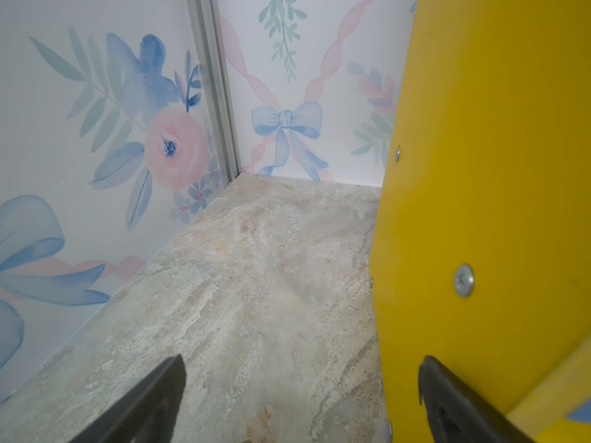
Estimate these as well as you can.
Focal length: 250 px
1. From the spot at x=168, y=305, how far is the spot at x=426, y=258 (millimetres)? Digits only.
249
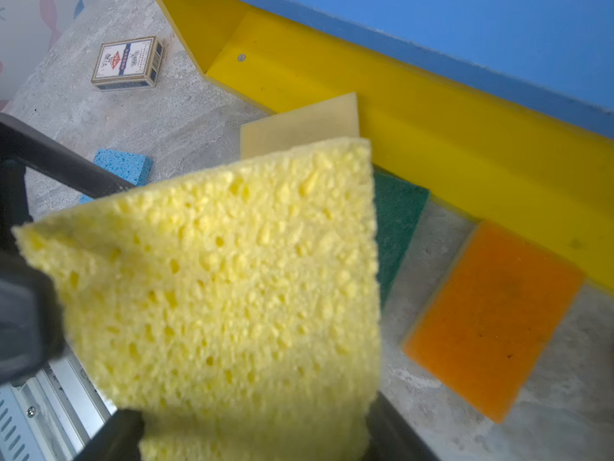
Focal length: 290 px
2. From the spot at x=87, y=236, how far is the spot at x=189, y=176 (millimetres)? Digits only.
24
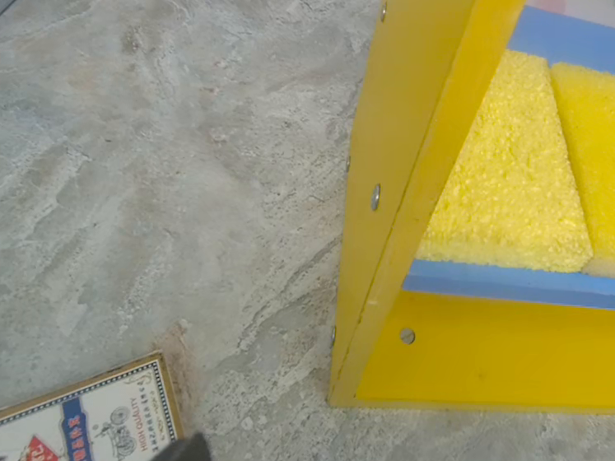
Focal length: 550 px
3. From the spot at x=593, y=325, how far is the spot at x=5, y=414 (millimetres)? Digits only.
327
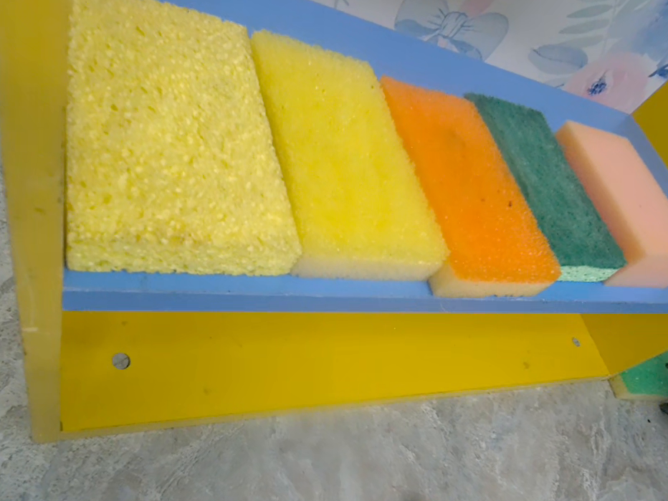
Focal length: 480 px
4. From the spot at x=441, y=389, how far is the spot at x=301, y=131 (millimetres)? Digits only.
237
